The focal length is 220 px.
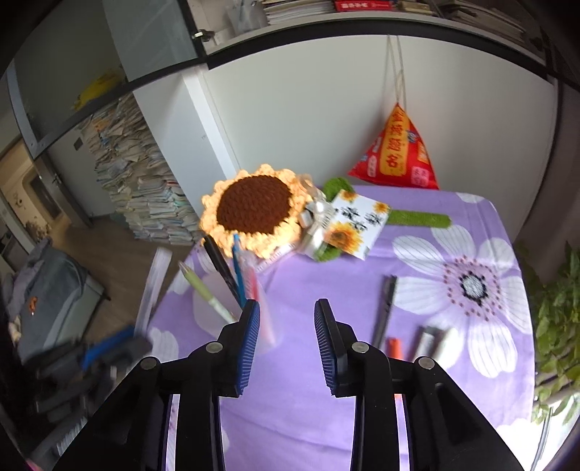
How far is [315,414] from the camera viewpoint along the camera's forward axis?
0.187 metres

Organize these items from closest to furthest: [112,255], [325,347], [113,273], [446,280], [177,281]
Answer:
[325,347] < [446,280] < [177,281] < [113,273] < [112,255]

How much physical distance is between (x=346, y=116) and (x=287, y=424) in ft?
2.043

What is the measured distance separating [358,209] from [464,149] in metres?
0.437

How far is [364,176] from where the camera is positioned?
47.6cm

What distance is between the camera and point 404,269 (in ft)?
0.906

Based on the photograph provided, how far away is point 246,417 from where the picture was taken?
196 millimetres

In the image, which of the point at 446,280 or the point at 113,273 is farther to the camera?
the point at 113,273

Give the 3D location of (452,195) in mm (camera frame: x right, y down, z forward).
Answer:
(317, -100, 337)

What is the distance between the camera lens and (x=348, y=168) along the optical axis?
1.981 feet

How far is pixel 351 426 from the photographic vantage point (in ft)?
0.550

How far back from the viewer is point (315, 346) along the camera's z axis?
0.242 meters

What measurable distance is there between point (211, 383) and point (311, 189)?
310 millimetres

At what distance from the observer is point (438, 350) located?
0.178m

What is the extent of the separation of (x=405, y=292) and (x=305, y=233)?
16.7 centimetres

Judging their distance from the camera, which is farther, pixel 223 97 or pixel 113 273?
pixel 113 273

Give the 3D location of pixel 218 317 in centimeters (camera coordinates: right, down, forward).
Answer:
(-9.9, 9.9, 29.6)

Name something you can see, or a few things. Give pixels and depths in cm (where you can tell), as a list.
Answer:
- sunflower card [357, 225]: 31.4 cm
- crochet sunflower [254, 207]: 33.2 cm
- leafy plant [555, 326]
- pen cup [214, 304]: 22.5 cm
- red pyramid bag [397, 152]: 39.8 cm
- black pen [386, 308]: 24.4 cm
